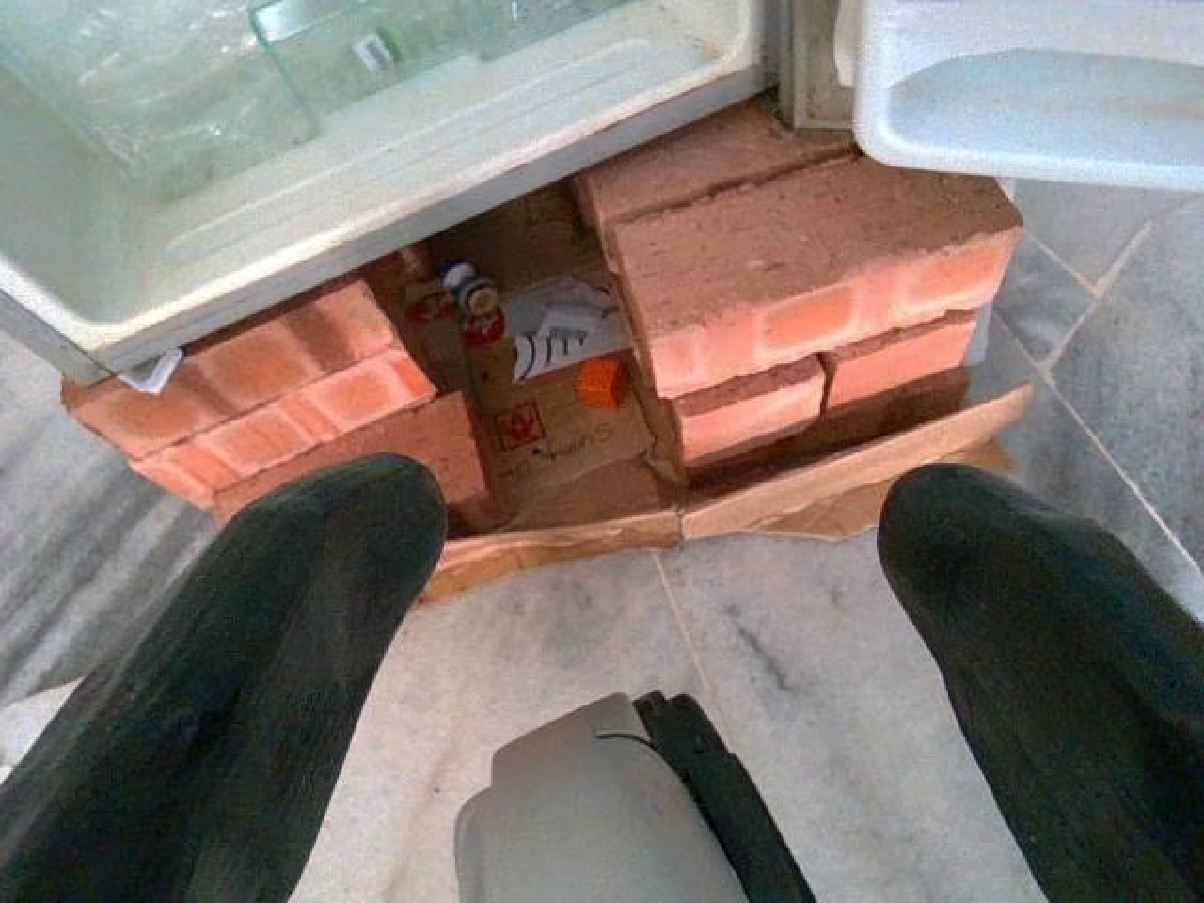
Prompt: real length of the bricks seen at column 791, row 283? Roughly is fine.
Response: About 20 centimeters.

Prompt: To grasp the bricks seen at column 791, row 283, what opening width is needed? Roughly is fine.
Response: About 10 centimeters.

